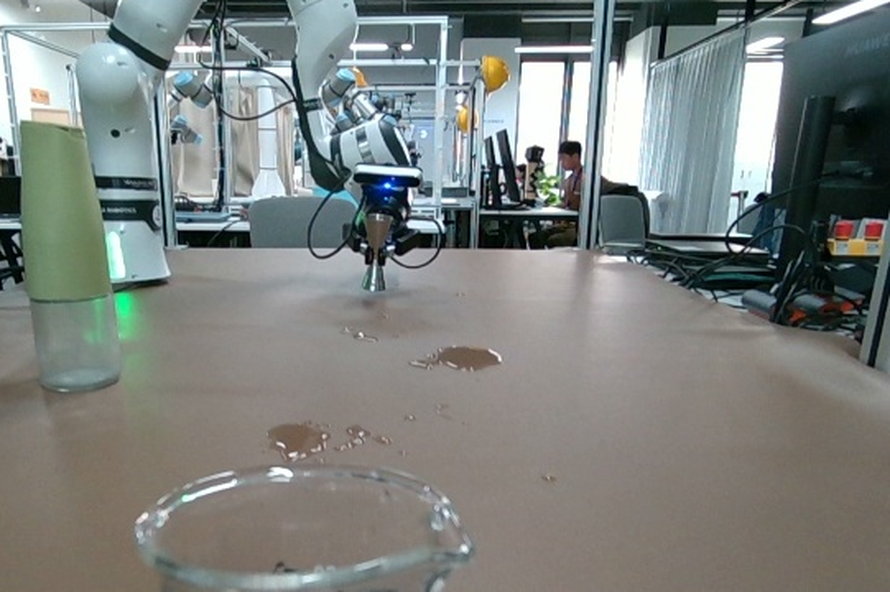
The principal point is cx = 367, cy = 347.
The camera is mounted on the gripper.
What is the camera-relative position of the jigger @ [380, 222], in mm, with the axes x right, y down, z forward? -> (22, -201, 1025)
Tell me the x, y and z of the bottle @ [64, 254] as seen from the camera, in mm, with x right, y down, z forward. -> (-259, -81, 543)
